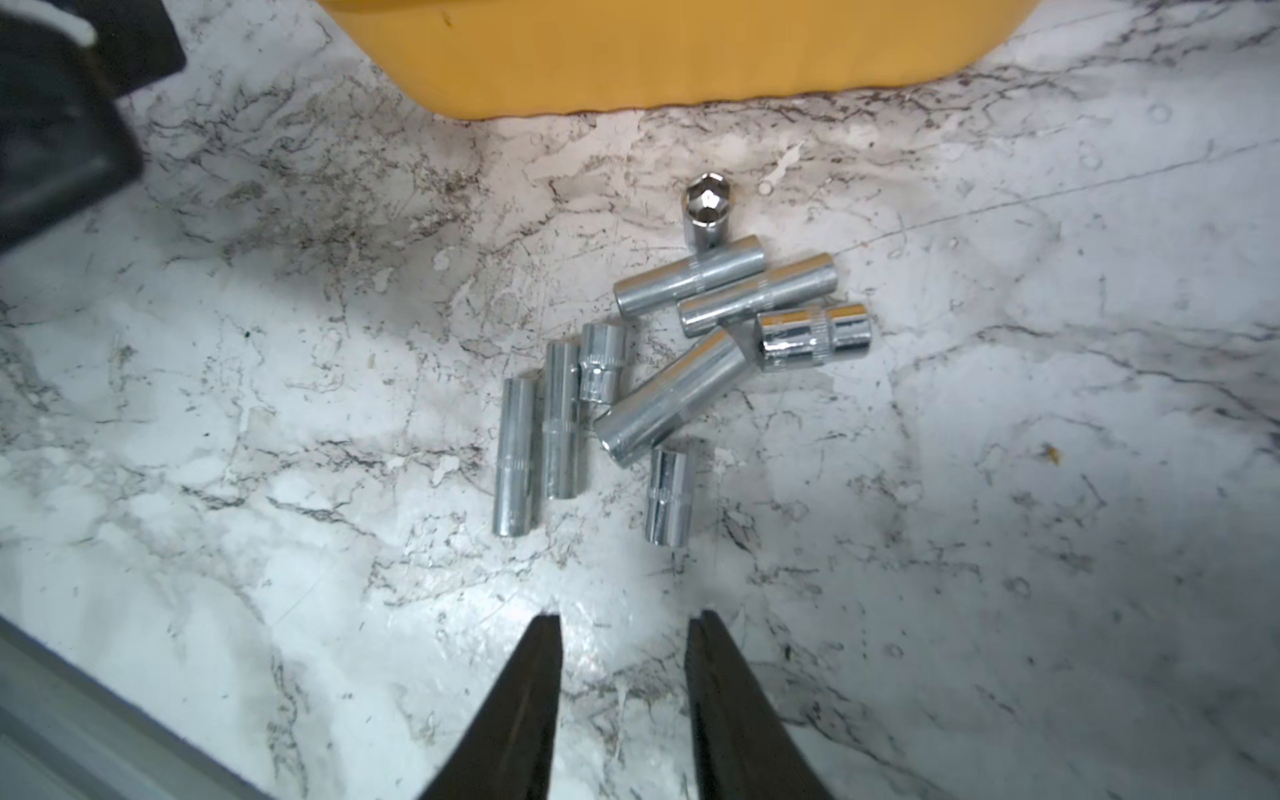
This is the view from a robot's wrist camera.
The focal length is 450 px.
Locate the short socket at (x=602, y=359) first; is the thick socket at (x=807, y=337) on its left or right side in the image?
Right.
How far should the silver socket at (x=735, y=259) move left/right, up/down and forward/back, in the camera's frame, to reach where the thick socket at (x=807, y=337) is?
17 millimetres to the right, 24 millimetres down and 13 millimetres back.
